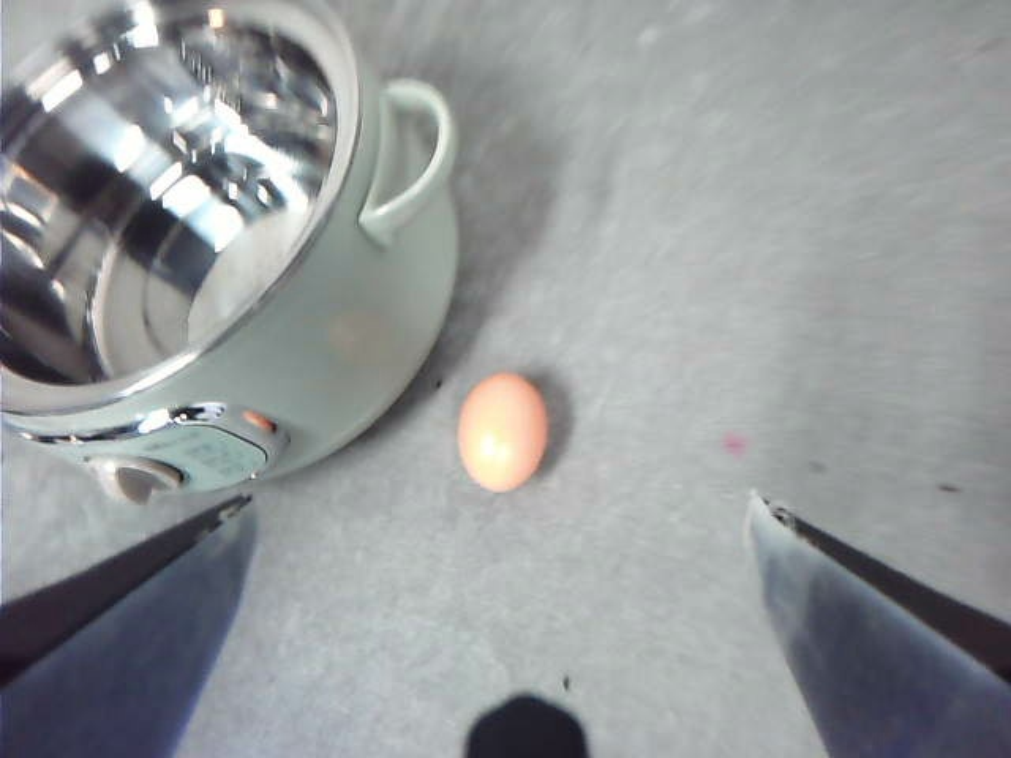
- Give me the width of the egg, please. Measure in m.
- ~0.044 metres.
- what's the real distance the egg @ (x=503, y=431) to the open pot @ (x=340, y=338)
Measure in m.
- ~0.085 metres.
